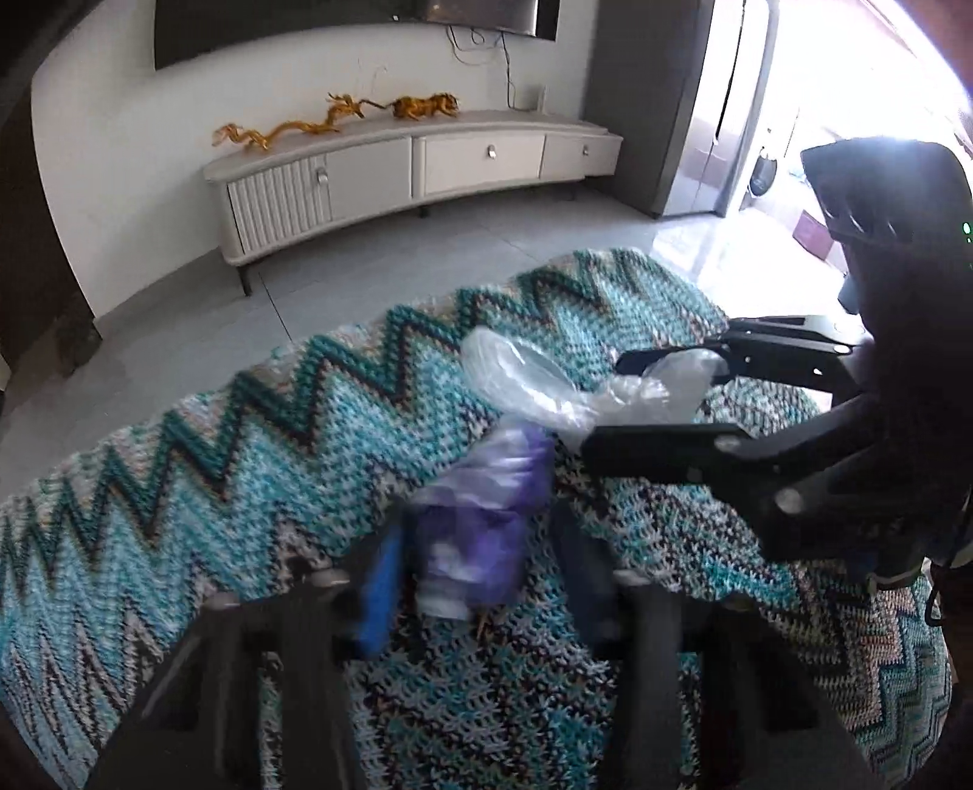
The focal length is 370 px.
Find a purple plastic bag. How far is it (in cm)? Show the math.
Position in the image: (478, 508)
Edge pixels: (414, 495), (525, 534)
Size in pixels = sqrt((525 - 414)**2 + (534 - 495)**2) = 118 px
Real size ~ 3.5 cm
Distance = focal length * real size / size in pixels = 370 * 3.5 / 118 = 11.0 cm
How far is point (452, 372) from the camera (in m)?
0.167
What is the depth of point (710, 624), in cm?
6.3
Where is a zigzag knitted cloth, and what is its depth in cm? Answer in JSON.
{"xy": [278, 465], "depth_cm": 13.1}
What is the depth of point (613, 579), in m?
0.077
